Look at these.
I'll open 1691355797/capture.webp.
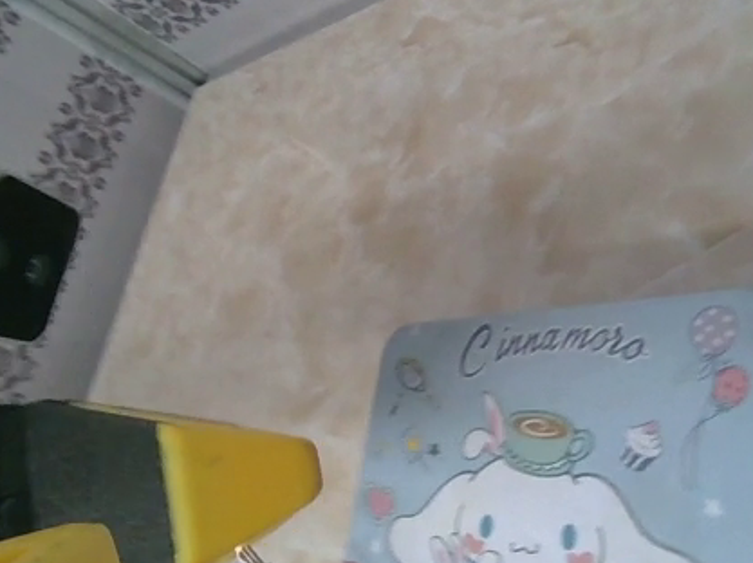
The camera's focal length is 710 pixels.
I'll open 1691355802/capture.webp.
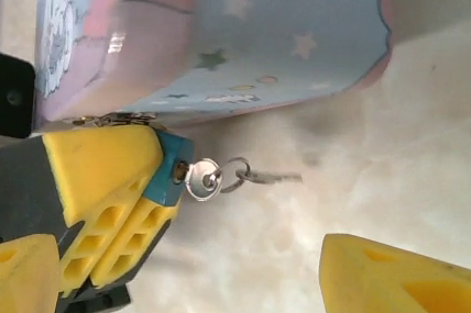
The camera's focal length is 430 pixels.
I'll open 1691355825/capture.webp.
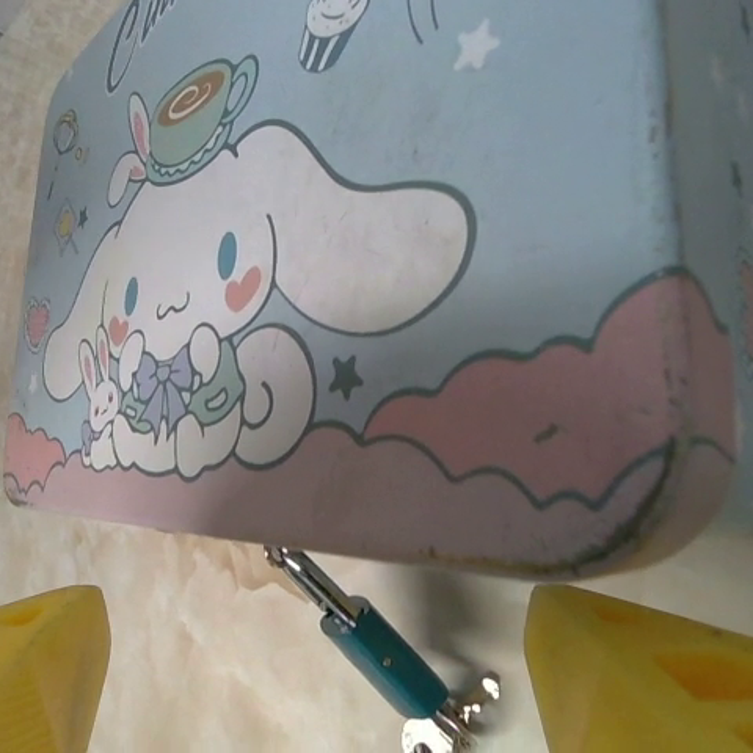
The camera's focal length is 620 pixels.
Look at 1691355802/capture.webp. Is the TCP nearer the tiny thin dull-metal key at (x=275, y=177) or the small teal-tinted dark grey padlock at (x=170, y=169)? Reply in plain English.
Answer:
I'd say the small teal-tinted dark grey padlock.
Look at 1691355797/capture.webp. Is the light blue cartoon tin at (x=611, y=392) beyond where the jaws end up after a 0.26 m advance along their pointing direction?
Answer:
no
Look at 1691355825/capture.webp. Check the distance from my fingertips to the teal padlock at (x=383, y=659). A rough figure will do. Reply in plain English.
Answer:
roughly 0.04 m
